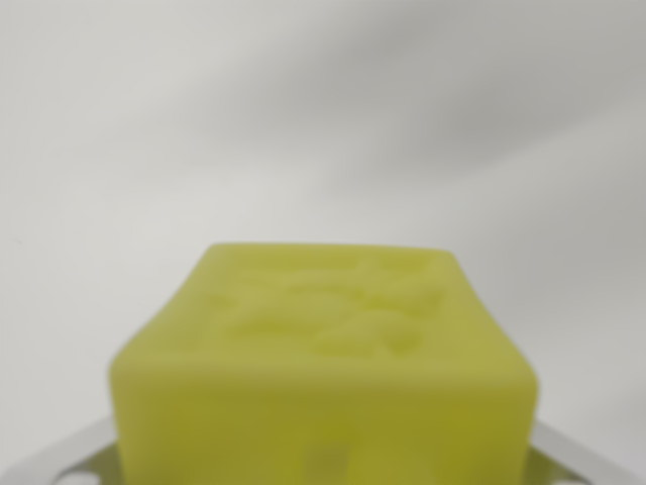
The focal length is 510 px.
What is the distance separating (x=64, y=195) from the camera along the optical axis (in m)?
0.31

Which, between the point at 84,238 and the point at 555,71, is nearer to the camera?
the point at 555,71

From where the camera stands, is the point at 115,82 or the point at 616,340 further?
the point at 616,340

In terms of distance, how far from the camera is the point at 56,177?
1.005 feet

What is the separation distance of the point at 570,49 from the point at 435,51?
7.3 cm

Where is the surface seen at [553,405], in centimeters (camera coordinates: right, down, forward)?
(14.7, 10.7, 34.0)

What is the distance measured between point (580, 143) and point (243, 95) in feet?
0.64

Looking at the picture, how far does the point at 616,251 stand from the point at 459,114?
0.416 ft

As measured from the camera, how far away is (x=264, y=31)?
0.918ft

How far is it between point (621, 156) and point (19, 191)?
353 mm

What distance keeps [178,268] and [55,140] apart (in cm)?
10.2

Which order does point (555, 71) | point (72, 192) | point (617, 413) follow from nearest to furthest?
point (555, 71)
point (72, 192)
point (617, 413)

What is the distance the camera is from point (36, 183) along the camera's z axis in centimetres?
30.7

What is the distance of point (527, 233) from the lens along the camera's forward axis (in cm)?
30.9

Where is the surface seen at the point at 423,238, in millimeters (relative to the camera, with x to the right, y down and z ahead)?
(56, -3, 312)

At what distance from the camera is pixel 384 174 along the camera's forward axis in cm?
30.1

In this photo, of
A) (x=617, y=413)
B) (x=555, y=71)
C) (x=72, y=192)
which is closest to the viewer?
(x=555, y=71)

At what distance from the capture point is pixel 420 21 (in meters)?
0.28

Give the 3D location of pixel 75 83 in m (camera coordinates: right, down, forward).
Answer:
(-0.144, -0.091, 0.291)

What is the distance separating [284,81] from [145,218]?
0.12 metres

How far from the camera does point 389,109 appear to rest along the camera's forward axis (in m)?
0.29

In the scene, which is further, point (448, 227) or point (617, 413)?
point (617, 413)

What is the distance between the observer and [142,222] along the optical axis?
1.029 feet
